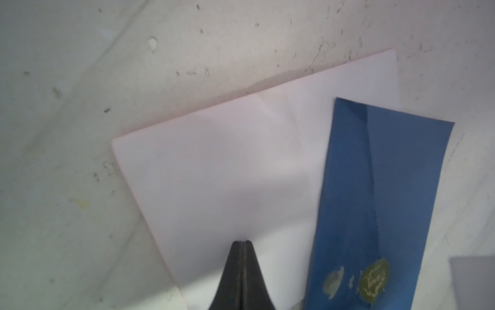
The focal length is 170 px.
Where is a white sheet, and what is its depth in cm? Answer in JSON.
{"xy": [222, 170], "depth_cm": 9.0}
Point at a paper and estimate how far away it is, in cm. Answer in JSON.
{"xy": [387, 146], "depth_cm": 11.9}
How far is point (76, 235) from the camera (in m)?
0.077
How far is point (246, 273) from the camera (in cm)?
7.1
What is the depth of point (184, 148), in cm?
8.4
